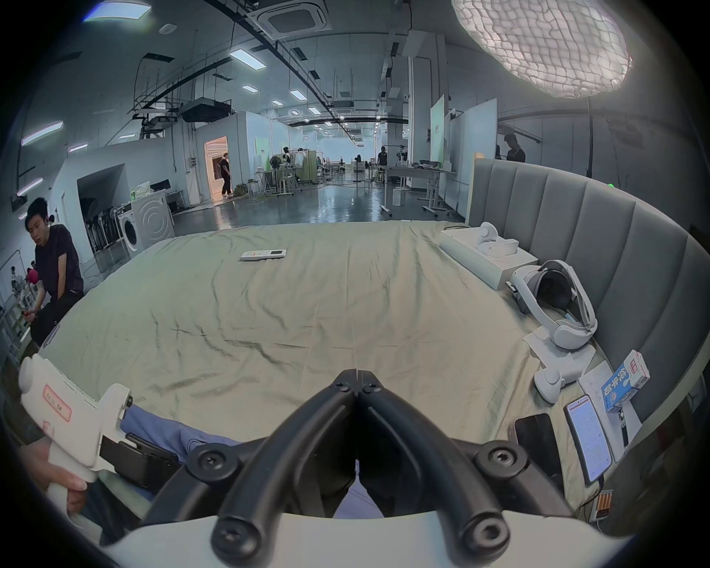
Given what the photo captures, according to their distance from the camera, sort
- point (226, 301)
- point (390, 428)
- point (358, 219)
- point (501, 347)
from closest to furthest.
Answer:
point (390, 428)
point (501, 347)
point (226, 301)
point (358, 219)

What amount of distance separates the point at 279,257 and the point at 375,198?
4.140m

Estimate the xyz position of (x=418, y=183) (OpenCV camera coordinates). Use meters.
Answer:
(1.775, -2.778, 5.260)

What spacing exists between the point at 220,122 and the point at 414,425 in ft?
27.532

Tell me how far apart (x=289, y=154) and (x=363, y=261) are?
6.838 meters

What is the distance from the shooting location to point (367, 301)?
1.493 ft

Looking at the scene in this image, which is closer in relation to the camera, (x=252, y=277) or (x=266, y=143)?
(x=252, y=277)

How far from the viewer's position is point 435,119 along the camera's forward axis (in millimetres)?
3078

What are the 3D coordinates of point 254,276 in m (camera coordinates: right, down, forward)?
(-0.285, -0.022, 0.554)

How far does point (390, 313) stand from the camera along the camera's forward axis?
419 mm

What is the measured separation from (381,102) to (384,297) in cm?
751.2

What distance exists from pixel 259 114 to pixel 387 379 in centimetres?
838.1

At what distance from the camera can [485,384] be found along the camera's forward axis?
0.865ft

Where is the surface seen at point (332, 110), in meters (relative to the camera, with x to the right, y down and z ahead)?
(-0.750, -5.790, 5.445)

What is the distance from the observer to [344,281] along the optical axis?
0.524 metres

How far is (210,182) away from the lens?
18.372 ft

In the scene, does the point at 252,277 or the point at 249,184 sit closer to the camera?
the point at 252,277

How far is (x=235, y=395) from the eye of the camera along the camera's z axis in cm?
25.4

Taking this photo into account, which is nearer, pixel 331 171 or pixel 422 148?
pixel 422 148

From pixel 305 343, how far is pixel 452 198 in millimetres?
3994

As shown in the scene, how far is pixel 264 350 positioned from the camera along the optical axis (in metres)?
0.336

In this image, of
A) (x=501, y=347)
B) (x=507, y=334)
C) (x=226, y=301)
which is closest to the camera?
(x=501, y=347)

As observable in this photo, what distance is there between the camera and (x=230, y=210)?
4.292 meters
